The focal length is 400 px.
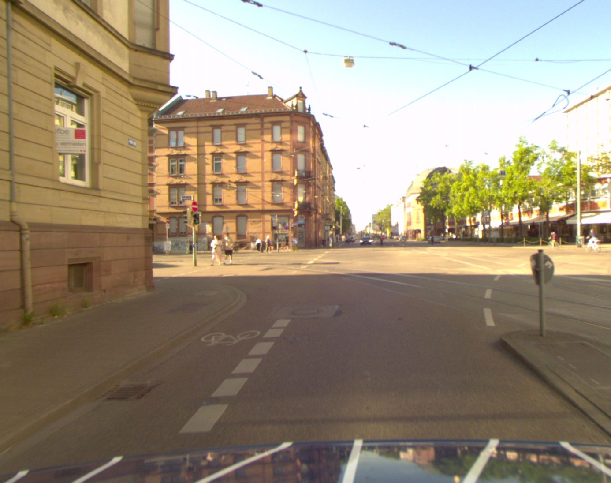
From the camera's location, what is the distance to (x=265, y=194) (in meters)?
50.3

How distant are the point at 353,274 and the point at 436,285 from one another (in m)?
3.78

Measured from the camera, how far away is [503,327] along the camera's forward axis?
8107 mm

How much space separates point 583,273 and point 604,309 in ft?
39.3

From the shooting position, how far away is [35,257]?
7806mm

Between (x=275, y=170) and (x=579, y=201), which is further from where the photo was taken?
(x=275, y=170)

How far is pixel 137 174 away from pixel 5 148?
4.05 metres

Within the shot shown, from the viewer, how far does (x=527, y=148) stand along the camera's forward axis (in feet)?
180

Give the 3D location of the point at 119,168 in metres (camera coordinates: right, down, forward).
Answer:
(-4.39, -1.78, 10.50)

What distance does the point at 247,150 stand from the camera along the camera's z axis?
50934mm

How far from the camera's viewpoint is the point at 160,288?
541 inches

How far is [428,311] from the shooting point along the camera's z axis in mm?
10638

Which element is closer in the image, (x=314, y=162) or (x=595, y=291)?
(x=595, y=291)

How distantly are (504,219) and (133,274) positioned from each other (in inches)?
2962

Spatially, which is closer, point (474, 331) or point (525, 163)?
point (474, 331)

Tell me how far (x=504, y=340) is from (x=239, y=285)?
941cm

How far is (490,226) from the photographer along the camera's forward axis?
2711 inches

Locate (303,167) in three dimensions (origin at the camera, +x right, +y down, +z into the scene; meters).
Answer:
(0.24, -9.12, 50.05)

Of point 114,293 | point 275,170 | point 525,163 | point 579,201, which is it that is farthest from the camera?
point 525,163

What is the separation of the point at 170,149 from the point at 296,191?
17.2m

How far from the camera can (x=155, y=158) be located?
178ft

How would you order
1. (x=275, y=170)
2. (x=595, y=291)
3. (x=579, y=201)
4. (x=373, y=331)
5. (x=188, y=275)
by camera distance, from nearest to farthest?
1. (x=373, y=331)
2. (x=595, y=291)
3. (x=188, y=275)
4. (x=579, y=201)
5. (x=275, y=170)

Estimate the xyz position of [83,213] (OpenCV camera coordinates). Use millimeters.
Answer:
(-4541, -601, 9211)
